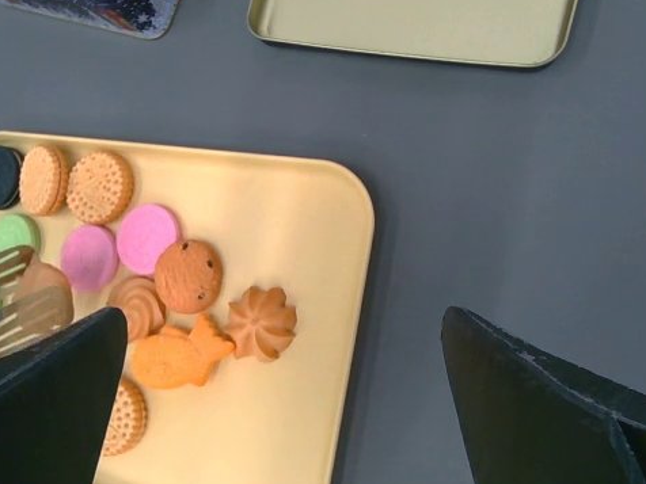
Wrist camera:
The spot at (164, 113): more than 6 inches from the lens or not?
yes

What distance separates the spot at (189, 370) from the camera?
30.0 centimetres

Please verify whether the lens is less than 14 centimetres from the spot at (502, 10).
no

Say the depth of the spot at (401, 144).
29.2 centimetres

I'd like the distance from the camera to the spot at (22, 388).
8.9 centimetres

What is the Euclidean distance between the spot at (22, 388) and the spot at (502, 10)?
28.4 centimetres

